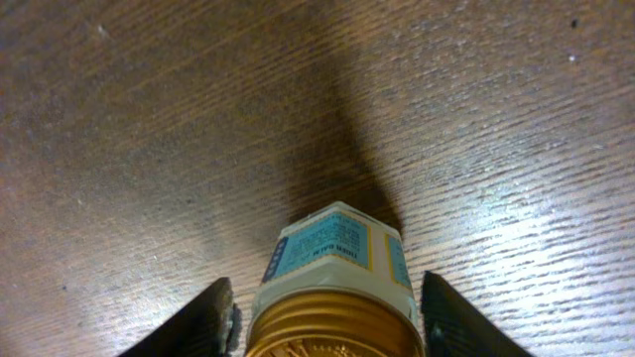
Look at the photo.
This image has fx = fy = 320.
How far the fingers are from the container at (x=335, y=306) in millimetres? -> 27 millimetres.
